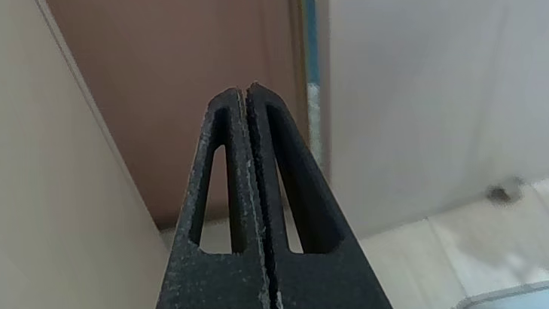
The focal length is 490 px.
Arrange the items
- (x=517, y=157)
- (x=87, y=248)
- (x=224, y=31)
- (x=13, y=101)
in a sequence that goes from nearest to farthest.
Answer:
(x=13, y=101), (x=87, y=248), (x=224, y=31), (x=517, y=157)

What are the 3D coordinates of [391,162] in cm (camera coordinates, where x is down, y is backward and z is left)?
(1.0, -78.8, -17.4)

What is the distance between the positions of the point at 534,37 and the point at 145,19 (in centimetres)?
49.8

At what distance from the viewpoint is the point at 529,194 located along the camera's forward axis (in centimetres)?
91.6

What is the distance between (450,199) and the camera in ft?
2.949

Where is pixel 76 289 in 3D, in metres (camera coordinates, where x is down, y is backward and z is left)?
(0.124, -0.438, 0.183)

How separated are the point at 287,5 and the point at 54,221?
1.316ft

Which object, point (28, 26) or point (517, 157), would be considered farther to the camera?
point (517, 157)

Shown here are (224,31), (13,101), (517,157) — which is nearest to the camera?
(13,101)

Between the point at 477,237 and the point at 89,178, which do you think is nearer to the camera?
the point at 89,178

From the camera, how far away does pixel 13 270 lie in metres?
0.322

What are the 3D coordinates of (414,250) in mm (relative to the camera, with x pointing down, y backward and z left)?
(159, -881, -230)

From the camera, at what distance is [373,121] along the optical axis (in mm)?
702

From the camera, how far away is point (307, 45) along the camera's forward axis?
2.088ft

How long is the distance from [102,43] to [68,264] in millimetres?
349

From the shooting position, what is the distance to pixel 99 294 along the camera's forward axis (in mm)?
500

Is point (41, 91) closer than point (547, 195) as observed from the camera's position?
Yes

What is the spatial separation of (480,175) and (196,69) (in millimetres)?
506

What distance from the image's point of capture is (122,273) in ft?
1.972

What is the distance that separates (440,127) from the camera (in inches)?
29.49

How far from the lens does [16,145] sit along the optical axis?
35.8 centimetres

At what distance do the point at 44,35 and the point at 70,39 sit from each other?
0.575ft

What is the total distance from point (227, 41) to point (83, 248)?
37.2 centimetres
